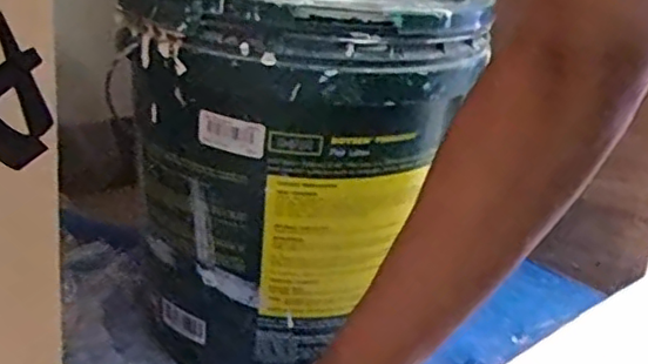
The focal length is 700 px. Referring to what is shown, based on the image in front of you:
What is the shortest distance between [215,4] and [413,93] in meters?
0.15

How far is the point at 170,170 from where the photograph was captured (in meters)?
0.54

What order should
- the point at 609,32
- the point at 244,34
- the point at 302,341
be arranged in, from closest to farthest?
the point at 609,32, the point at 244,34, the point at 302,341

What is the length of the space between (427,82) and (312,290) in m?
0.18

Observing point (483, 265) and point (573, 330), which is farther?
point (573, 330)

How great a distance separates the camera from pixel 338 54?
0.45 metres

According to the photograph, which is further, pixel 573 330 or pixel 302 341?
pixel 573 330

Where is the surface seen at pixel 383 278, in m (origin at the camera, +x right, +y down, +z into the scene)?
(0.035, 0.056, 0.408)

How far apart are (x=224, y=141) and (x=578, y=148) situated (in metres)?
0.24

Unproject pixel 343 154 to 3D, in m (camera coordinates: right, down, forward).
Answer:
(0.014, -0.020, 0.494)

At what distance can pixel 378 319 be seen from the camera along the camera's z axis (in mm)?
398

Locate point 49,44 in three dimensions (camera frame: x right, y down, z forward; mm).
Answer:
(-124, -62, 313)

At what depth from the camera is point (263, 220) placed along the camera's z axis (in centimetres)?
51.8

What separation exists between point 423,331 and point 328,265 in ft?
0.50

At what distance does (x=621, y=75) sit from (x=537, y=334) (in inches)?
16.31

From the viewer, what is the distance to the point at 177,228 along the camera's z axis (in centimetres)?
54.6

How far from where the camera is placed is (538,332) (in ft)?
2.40

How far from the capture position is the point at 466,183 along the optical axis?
1.297ft

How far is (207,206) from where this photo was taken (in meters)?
0.52

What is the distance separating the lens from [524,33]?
0.38 m

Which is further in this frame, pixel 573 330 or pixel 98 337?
pixel 573 330

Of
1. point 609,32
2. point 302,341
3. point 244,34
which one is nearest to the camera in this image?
point 609,32

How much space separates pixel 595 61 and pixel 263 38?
20.2 centimetres
